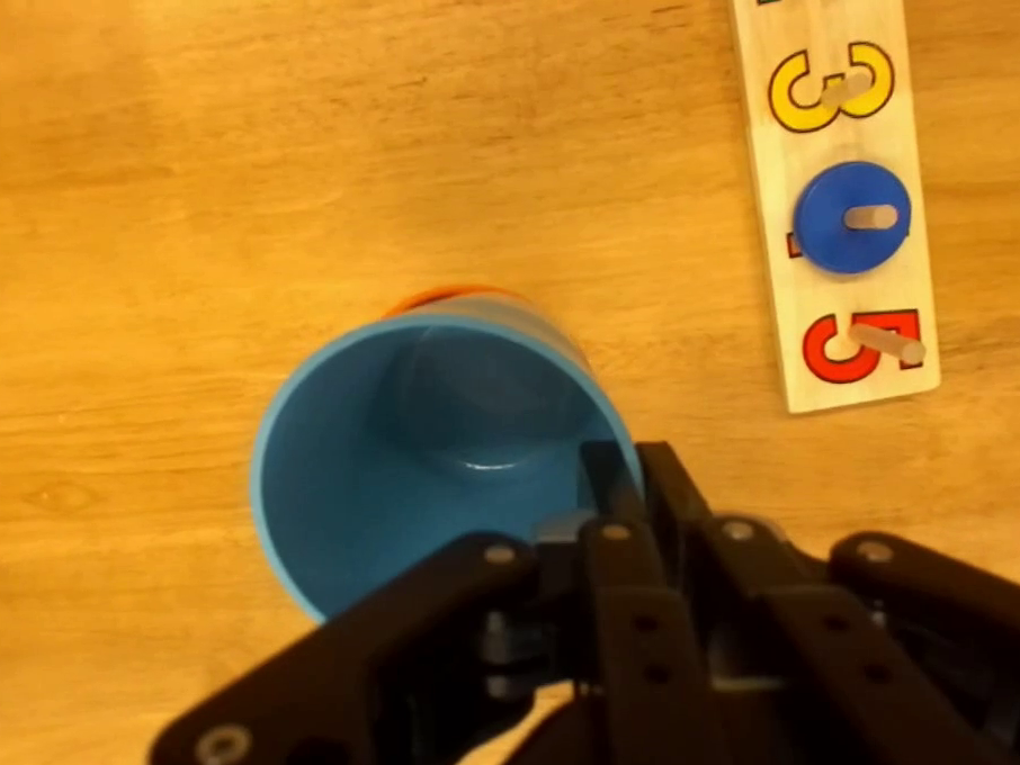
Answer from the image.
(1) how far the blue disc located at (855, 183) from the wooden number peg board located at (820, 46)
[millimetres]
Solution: Best guess: 49 millimetres.
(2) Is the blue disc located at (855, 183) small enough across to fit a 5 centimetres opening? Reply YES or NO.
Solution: YES
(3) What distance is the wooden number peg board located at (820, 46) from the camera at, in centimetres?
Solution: Estimated at 28.8 centimetres.
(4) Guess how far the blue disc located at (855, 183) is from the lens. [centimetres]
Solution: Roughly 28.9 centimetres from the viewpoint.
